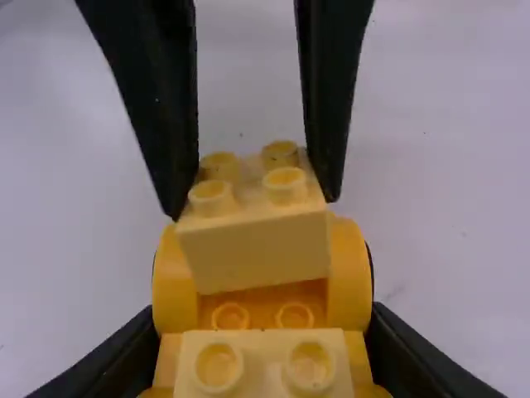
The side-to-side move that centers the gripper on the pale-yellow studded block at (255, 252) is 0.003 m left.
From the lens, the pale-yellow studded block at (255, 252) is about 0.070 m away.
For the arm to point straight at the pale-yellow studded block at (255, 252), its up/down shift in the gripper's own frame is 0.033 m up.
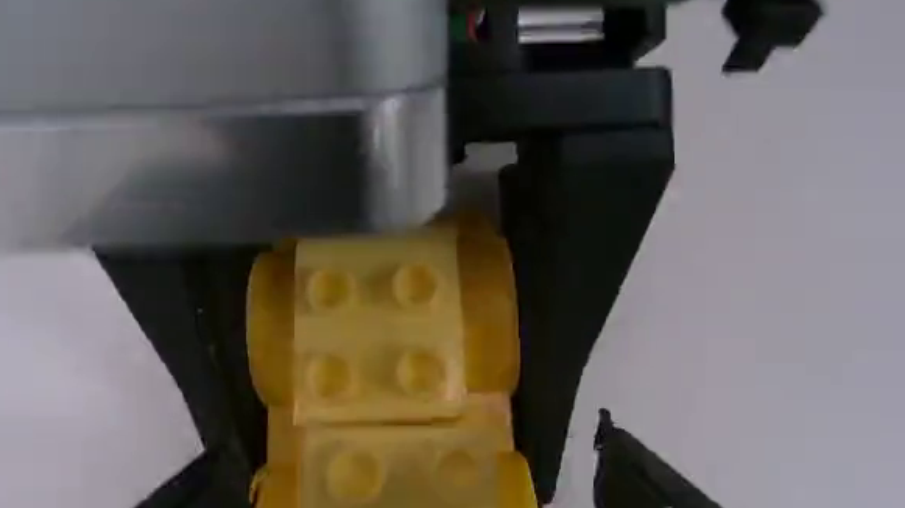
The side-to-side move that centers the gripper on the assembly at (387, 334) is 0.006 m left.
From the lens, the assembly at (387, 334) is about 0.104 m away.
For the arm to point straight at the assembly at (387, 334), its up/down shift in the gripper's own frame is 0.013 m up.
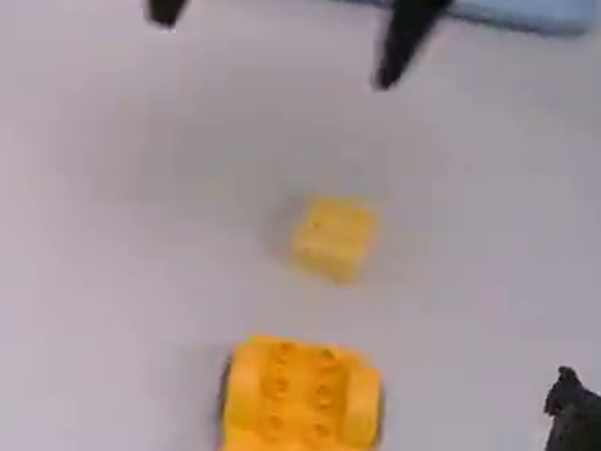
The side-to-side move that centers the gripper on the yellow block is 0.057 m right.
From the lens, the yellow block is about 0.317 m away.
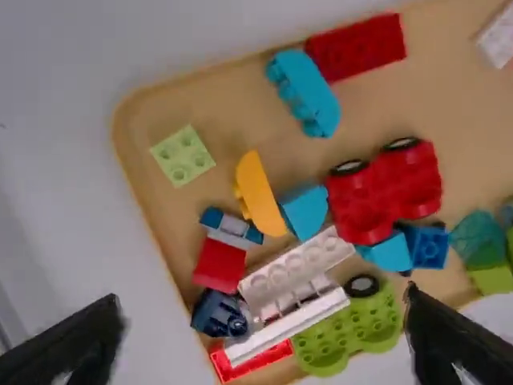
The side-to-side move that centers the gripper on the pale green block at (183, 156) is 0.055 m left.
From the lens, the curved yellow-orange block at (258, 193) is about 0.212 m away.
